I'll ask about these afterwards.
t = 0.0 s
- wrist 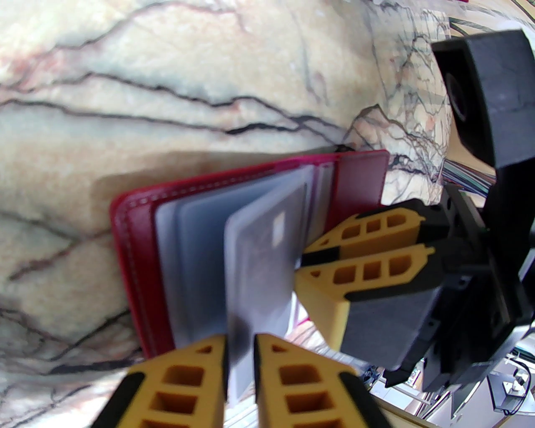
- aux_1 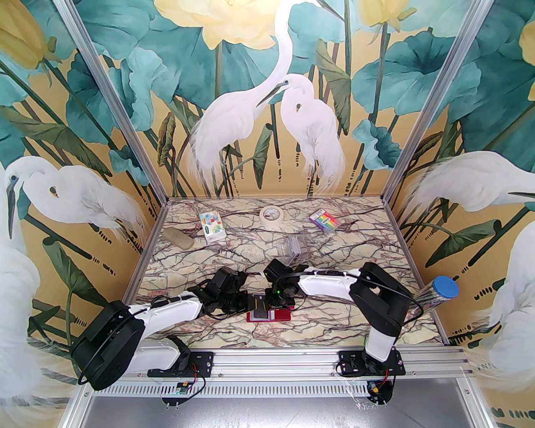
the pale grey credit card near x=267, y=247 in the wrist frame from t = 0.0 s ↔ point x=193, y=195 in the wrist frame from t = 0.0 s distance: 0.031 m
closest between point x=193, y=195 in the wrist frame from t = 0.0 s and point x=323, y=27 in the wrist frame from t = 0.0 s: point x=193, y=195 in the wrist frame from t = 0.0 s
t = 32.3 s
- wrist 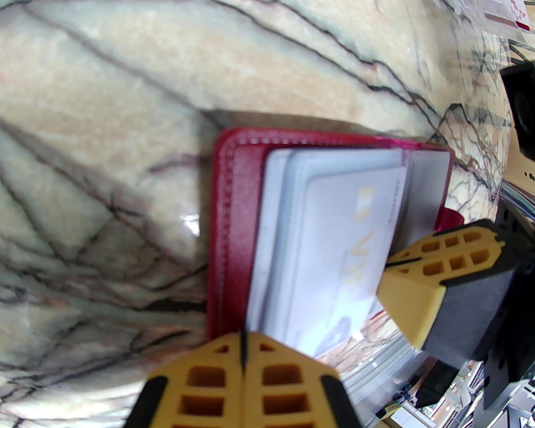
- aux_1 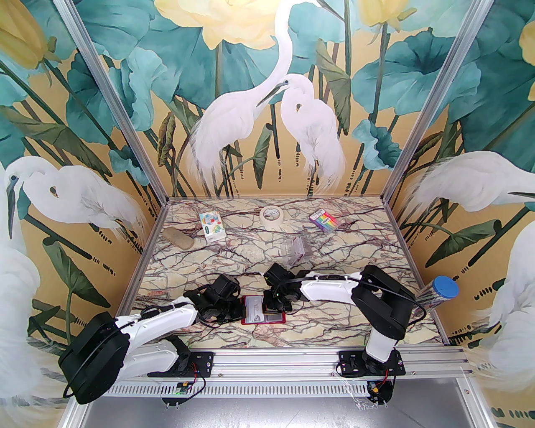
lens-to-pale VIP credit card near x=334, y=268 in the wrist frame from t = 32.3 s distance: 0.090 m
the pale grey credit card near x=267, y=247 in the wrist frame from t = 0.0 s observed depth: 0.091 m
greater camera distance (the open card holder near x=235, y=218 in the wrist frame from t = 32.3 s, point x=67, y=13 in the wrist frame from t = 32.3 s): the open card holder near x=235, y=218 in the wrist frame from t = 32.3 s
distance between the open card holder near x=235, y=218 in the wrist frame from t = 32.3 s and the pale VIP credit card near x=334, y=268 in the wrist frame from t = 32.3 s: 0.043 m
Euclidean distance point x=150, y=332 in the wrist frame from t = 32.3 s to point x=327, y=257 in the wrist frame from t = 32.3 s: 0.061 m
